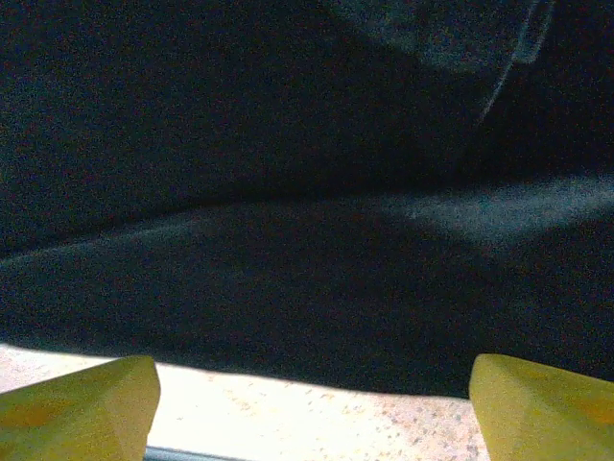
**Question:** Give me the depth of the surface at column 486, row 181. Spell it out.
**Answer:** Five inches.

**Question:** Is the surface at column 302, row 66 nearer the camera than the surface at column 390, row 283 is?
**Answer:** Yes.

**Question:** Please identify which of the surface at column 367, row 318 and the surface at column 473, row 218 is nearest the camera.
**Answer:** The surface at column 473, row 218.

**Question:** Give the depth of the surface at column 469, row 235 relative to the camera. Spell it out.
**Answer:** Five inches.

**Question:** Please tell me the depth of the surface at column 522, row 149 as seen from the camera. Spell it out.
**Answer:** Five inches.

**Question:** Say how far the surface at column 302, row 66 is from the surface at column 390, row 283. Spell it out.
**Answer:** Three inches.

